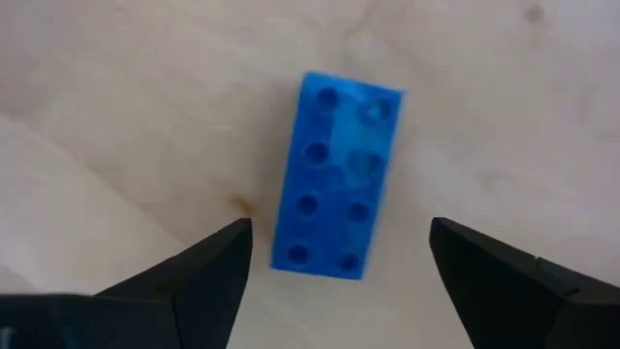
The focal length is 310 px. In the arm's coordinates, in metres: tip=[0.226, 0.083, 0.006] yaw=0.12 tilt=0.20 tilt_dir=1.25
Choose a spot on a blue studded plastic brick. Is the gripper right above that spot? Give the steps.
Blue studded plastic brick: at (347, 108)
Where the gripper would land: (342, 228)
Gap right in the picture ≈ 0.000 m
Gap up in the picture ≈ 0.041 m
Picture right, in the arm's axes = (cos(yaw), sin(yaw)) = (cos(0.12), sin(0.12)) = (0.993, 0.120)
Picture up, in the arm's axes = (-sin(yaw), cos(yaw)) = (-0.120, 0.993)
Move = gap right * picture right + gap up * picture up = 0.000 * (0.993, 0.120) + 0.041 * (-0.120, 0.993) = (-0.005, 0.041) m
Target = tip + move = (0.226, 0.083) + (-0.005, 0.041) = (0.221, 0.124) m
Length of the move = sqrt((-0.005)^2 + 0.041^2) = 0.041 m
Lined up (within 0.02 m)? 0.041 >= 0.02, so no
